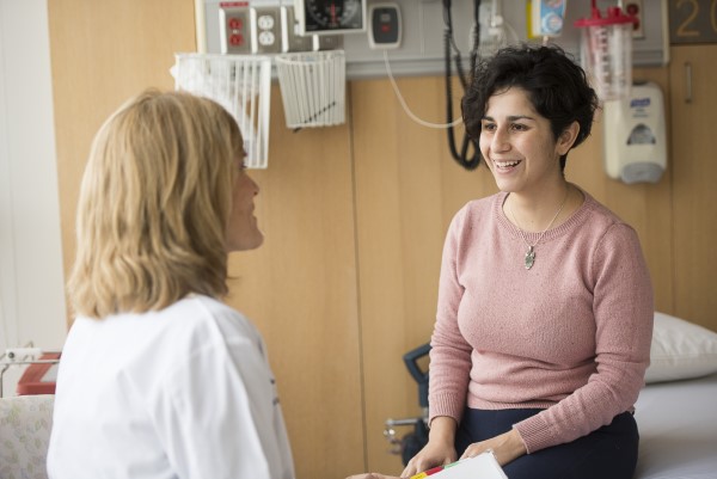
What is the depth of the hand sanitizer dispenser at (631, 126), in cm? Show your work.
Opposite edges: (635, 82), (638, 183)
True span ≈ 32.1 cm
Apparent span = √((638 - 635)² + (183 - 82)²) = 101 px
Focal length ≈ 940 px
Distance = focal length · true span / apparent span = 940 · 32.1 / 101 = 298.8 cm
